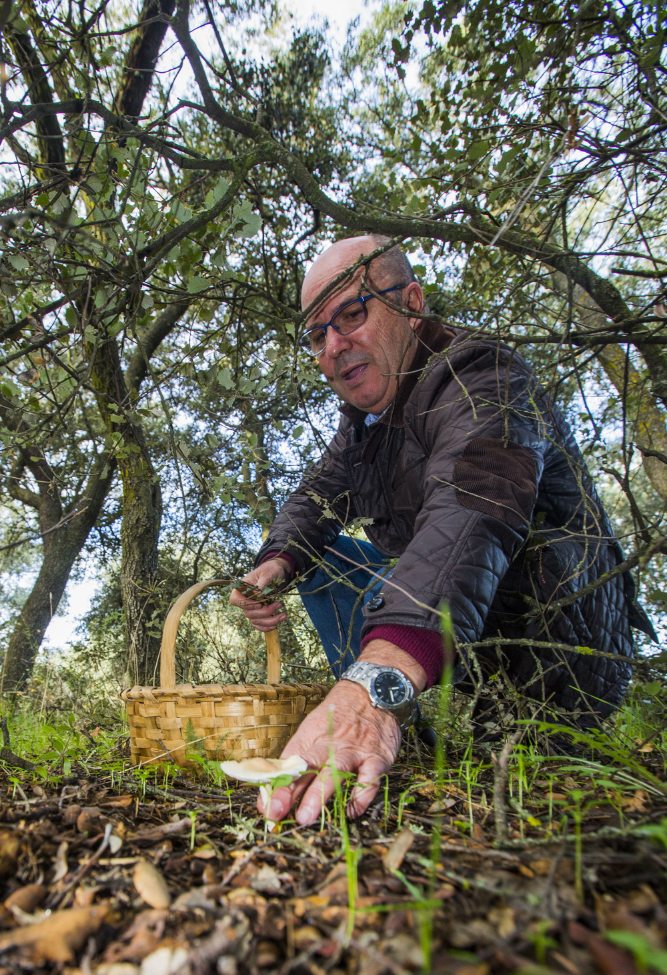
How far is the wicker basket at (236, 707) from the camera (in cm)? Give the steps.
Endpoints: (121, 692), (327, 691)
Real size ≈ 24.5 cm
Size in the image = √((327 − 121)² + (692 − 691)²) = 206 px
Focal length ≈ 530 px
Distance = focal length × real size ÷ size in the image = 530 × 24.5 ÷ 206 = 63.0 cm
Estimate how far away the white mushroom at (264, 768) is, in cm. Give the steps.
Endpoints: (221, 769), (307, 764)
Real size ≈ 6.6 cm
Size in the image = √((307 − 221)² + (769 − 764)²) = 86 px
Distance = focal length × real size ÷ size in the image = 530 × 6.6 ÷ 86 = 40.7 cm
